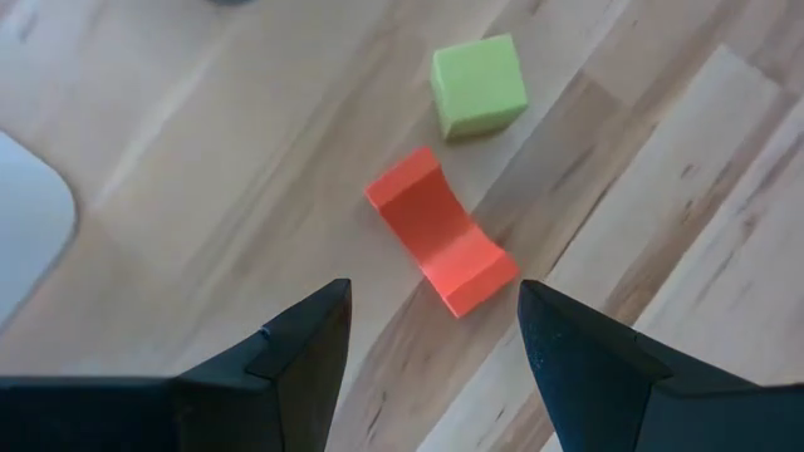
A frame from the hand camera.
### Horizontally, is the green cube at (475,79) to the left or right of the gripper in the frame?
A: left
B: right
B

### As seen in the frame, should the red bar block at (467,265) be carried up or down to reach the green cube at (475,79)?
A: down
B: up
B

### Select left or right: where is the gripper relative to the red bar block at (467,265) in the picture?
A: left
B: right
A

